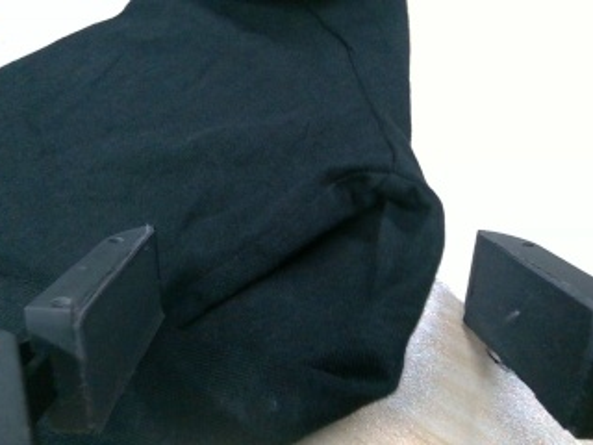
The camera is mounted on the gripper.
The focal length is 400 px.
Point (480, 182) — depth?
The distance from the camera to point (480, 182) comes out to 12.8 centimeters.
distance from camera to point (239, 264)?
The z-distance from the camera to point (239, 264) is 9.6 centimeters.
Please report the distance between the lens and the cloth located at (256, 186).
Looking through the camera, the cloth located at (256, 186) is about 11.3 centimeters away.
I'd like the distance from the camera to point (510, 169).
The range from the camera to point (510, 169) is 13.0 centimeters.
Distance of point (508, 160) from the lens?
Point (508, 160) has a depth from the camera of 13.2 centimeters.
How far is the cloth located at (256, 186) to point (239, 264)?
Point (239, 264) lies at a distance from the cloth located at (256, 186) of about 2.7 centimeters.
